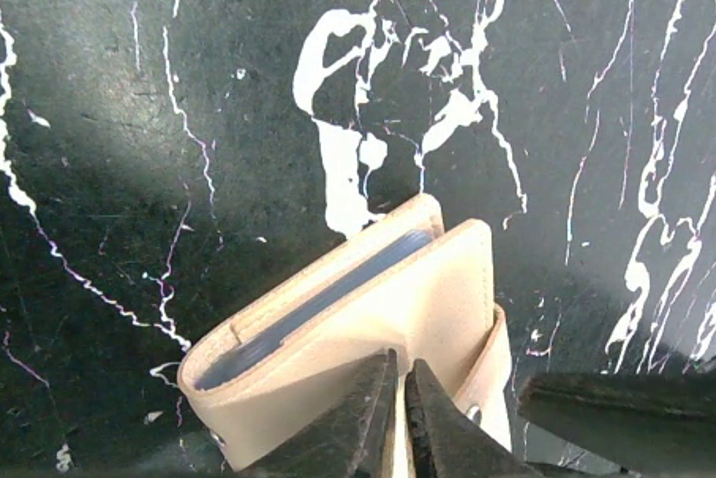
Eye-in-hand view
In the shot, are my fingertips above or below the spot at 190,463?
The fingertips appear above the spot at 190,463 in the shot.
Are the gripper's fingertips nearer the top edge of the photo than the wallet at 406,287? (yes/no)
No.
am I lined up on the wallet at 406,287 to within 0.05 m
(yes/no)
Yes
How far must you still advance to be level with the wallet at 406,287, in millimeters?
That'd be 8 mm.
